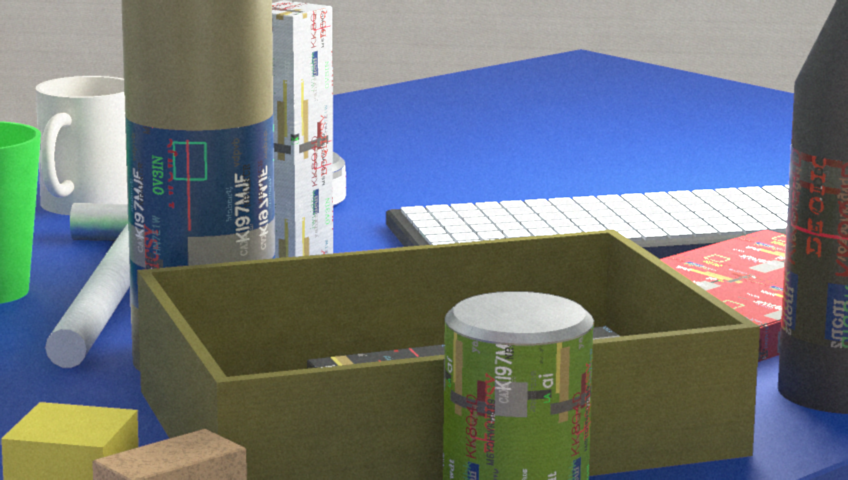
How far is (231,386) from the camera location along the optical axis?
43.72 inches

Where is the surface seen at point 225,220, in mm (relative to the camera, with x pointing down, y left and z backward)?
(-11, 116, -1301)

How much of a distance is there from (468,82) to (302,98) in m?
0.701

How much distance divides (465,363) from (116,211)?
57.3 cm

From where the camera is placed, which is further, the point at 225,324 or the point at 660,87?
the point at 660,87

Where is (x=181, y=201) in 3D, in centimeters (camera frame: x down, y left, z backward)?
(-2.2, 14.1, -129.4)

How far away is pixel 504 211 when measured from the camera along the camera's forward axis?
1635 millimetres

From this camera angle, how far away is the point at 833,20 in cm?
124.9

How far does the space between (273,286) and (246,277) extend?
1.8 centimetres

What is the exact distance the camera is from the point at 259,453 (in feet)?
3.692

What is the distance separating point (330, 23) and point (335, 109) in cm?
55.8

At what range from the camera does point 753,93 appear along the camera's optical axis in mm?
2107

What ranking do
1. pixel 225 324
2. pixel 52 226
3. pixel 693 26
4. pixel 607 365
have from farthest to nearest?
pixel 693 26, pixel 52 226, pixel 225 324, pixel 607 365

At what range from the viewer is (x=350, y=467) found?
3.752 feet

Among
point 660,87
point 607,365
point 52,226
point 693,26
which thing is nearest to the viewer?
point 607,365

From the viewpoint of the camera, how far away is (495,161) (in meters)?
1.848

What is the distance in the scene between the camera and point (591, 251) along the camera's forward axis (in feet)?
4.504

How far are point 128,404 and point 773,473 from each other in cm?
37.3

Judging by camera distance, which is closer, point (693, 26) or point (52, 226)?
point (52, 226)

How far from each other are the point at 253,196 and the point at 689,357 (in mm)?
284

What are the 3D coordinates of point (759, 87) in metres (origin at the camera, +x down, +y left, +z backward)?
(-0.147, -0.322, -2.133)

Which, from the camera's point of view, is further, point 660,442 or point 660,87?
point 660,87

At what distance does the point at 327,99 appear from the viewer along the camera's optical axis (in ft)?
4.864
